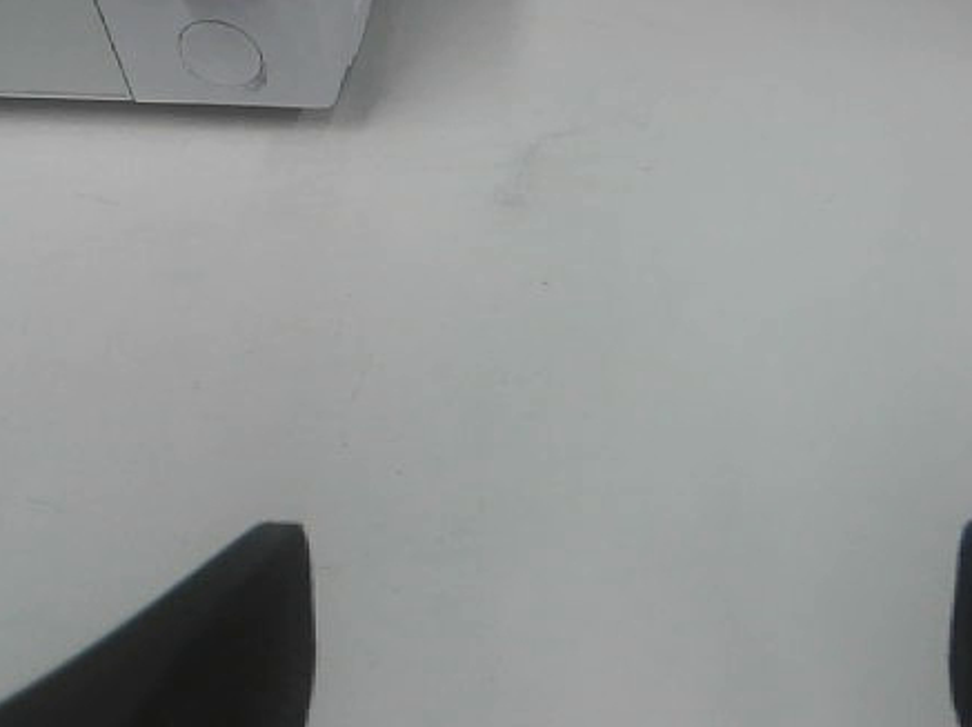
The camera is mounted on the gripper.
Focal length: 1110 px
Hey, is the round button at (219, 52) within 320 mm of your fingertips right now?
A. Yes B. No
B

